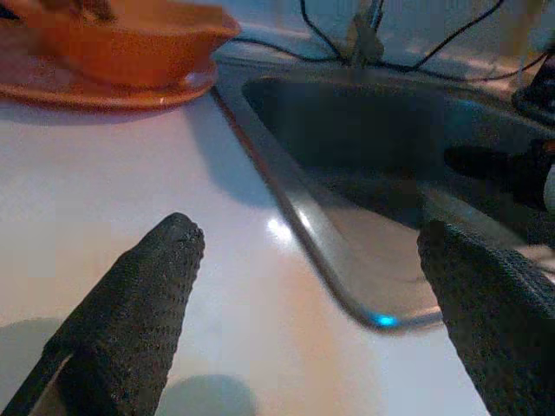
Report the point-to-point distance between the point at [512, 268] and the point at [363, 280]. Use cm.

9.5 centimeters

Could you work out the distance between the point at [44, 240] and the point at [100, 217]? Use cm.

2.4 centimeters

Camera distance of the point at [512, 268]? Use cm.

7.0 centimeters

